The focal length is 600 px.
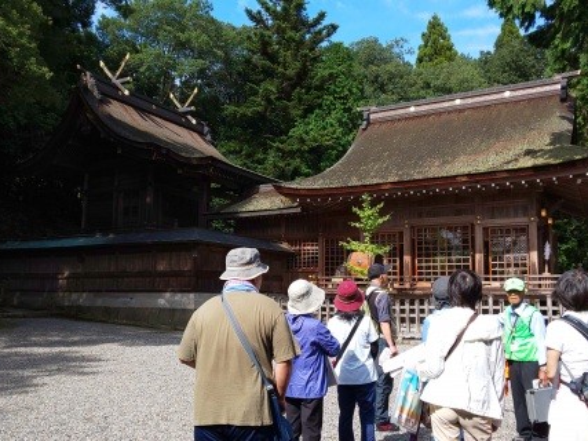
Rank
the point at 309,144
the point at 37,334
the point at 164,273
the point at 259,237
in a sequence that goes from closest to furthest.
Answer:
the point at 37,334 < the point at 164,273 < the point at 259,237 < the point at 309,144

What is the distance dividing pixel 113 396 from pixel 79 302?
1058cm

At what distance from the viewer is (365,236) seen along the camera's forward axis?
15.7 m

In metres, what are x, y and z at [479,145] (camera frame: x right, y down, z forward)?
(5.36, -2.17, 17.40)

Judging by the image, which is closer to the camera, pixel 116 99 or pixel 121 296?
pixel 121 296

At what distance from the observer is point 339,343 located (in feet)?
13.7

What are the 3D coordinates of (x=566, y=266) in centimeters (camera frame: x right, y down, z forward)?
(1259, 213, 2797)

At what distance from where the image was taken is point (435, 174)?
1579cm

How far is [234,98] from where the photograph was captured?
130 feet

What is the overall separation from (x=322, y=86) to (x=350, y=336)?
28522 millimetres

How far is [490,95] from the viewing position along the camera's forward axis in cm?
1962

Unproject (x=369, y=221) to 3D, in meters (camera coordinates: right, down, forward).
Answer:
(1.95, 0.02, 15.49)

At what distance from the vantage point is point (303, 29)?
3306 centimetres

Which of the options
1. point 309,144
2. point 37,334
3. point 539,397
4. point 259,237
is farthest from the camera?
point 309,144

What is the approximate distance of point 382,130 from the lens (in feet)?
70.3

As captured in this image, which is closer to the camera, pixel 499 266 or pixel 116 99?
pixel 499 266

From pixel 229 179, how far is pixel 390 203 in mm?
6364

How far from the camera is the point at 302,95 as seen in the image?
103 ft

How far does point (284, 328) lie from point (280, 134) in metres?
29.8

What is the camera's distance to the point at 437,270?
53.1 ft

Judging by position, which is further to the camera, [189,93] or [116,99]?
[189,93]

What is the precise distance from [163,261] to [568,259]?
20.1 m

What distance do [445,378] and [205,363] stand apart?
146 centimetres
